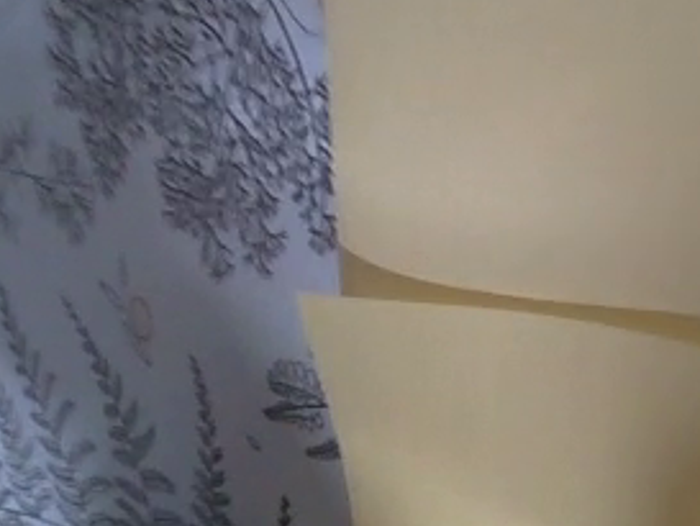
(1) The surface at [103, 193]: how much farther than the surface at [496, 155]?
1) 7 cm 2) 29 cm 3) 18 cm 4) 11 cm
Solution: 1
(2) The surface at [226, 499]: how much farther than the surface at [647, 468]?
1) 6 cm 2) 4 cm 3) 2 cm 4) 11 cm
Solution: 1
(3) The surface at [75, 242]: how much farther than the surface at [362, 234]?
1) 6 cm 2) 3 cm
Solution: 1
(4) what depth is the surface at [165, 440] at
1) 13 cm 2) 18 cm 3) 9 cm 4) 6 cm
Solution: 2
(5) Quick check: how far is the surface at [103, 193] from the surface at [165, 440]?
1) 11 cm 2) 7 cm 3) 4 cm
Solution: 3
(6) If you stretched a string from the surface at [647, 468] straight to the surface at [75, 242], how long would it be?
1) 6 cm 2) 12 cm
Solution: 2
